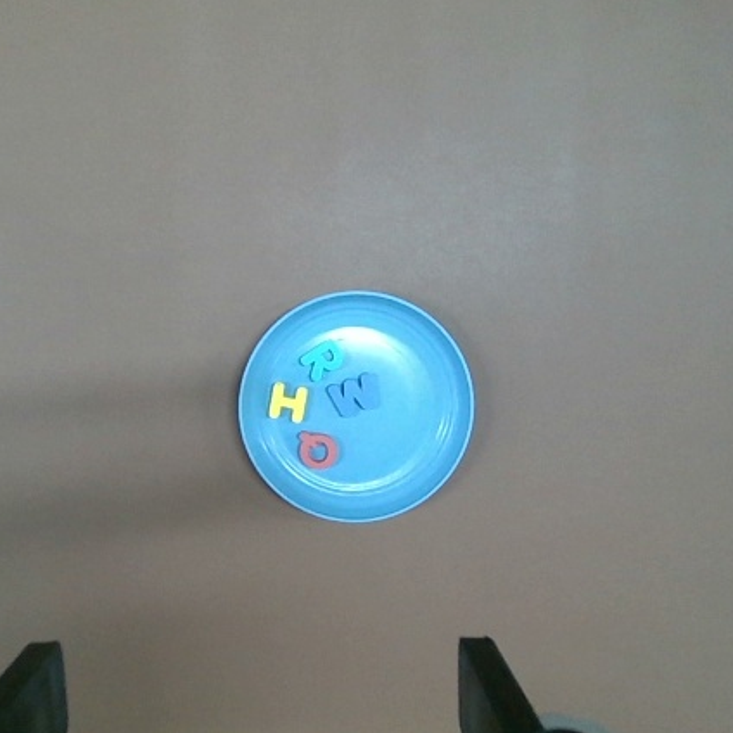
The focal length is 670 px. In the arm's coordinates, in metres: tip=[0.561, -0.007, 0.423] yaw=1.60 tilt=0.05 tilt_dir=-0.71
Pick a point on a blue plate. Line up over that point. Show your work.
Blue plate: pixel (356, 393)
Spot straight below the gripper: (307, 401)
Error right in the picture ≈ 0.043 m
Error up in the picture ≈ 0.007 m
Picture right, in the arm's axes = (cos(yaw), sin(yaw)) = (cos(1.60), sin(1.60)) = (-0.029, 1.000)
Picture up, in the arm's axes = (-sin(yaw), cos(yaw)) = (-1.000, -0.029)
Move = error right * picture right + error up * picture up = 0.043 * (-0.029, 1.000) + 0.007 * (-1.000, -0.029) = (-0.008, 0.043) m
Goal = tip + move = (0.561, -0.007) + (-0.008, 0.043) = (0.553, 0.036) m
Length of the move = sqrt((-0.008)^2 + 0.043^2) = 0.044 m
Lined up before the move (within 0.02 m)? 0.044 >= 0.02, so no
